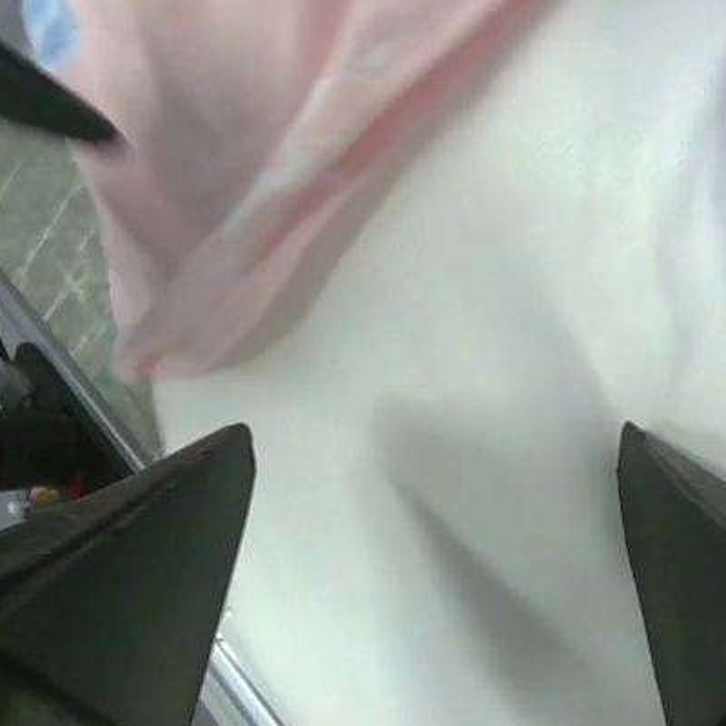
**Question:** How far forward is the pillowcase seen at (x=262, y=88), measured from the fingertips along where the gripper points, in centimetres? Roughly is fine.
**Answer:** Depth-wise, along the approach, the pillowcase seen at (x=262, y=88) lies in front of the fingers by 10 centimetres.

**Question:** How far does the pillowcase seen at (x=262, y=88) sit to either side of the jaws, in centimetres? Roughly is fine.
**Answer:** Seen from the wrist camera, the pillowcase seen at (x=262, y=88) is offset from the fingertips by 5 centimetres left.

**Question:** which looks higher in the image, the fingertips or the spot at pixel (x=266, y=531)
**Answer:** The fingertips are higher in the image.

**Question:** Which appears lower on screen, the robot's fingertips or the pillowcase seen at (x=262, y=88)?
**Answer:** In the photo, the robot's fingertips appear lower than the pillowcase seen at (x=262, y=88).

